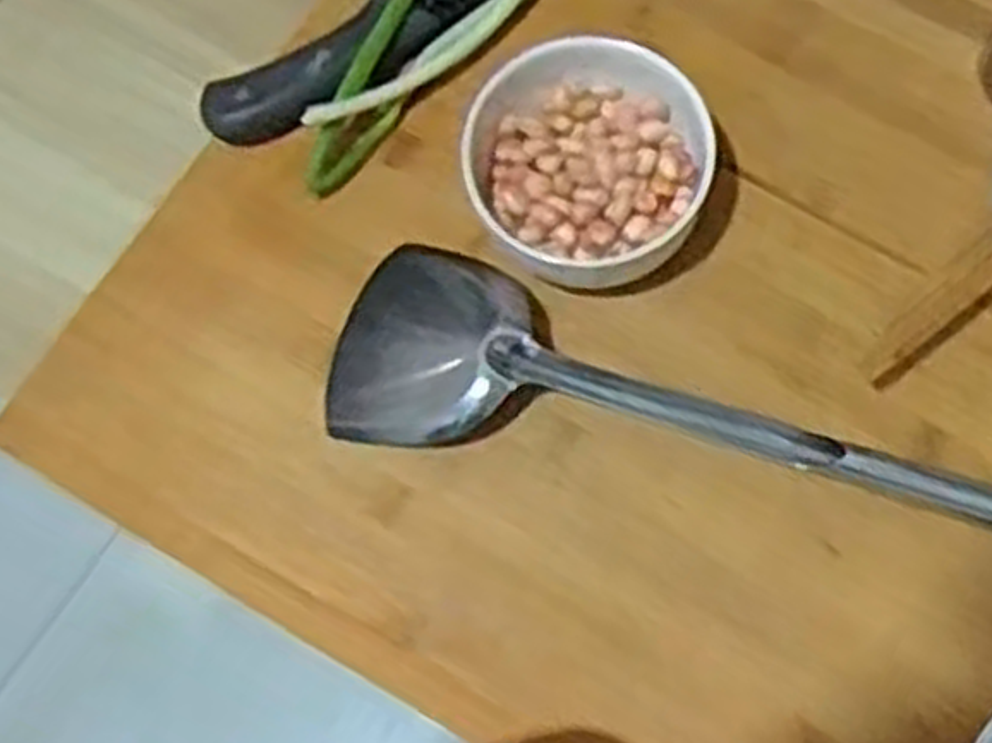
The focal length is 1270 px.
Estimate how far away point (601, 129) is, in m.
0.528
